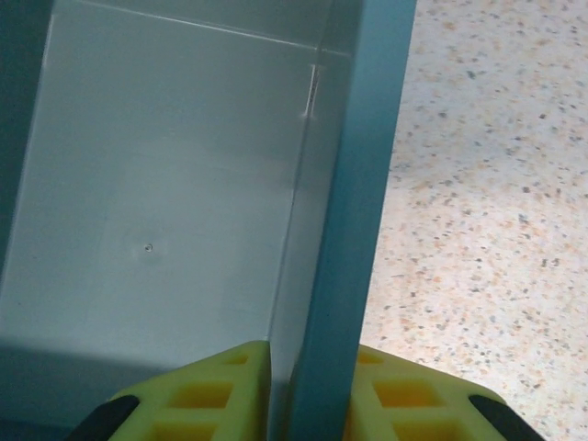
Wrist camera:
If you want to line up with the dark grey bin at [164, 212], is it a left or a right move?
Left
State the up/down offset of the dark grey bin at [164, 212] from the gripper's pointing line in the gripper frame. [millimetres] A rough figure will do.
2 mm up
